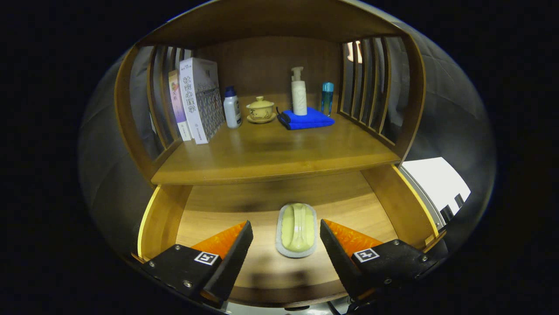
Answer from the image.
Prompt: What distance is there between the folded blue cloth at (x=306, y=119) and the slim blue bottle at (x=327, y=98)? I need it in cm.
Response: It comes to 11.1 cm.

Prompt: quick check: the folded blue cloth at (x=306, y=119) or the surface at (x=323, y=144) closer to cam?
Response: The surface at (x=323, y=144) is closer to the camera.

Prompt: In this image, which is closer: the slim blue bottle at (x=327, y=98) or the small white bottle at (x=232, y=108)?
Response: Going with the small white bottle.

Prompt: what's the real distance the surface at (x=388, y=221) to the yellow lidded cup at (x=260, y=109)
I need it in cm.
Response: It comes to 45.2 cm.

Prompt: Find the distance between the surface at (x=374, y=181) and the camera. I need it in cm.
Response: 30.8 cm or so.

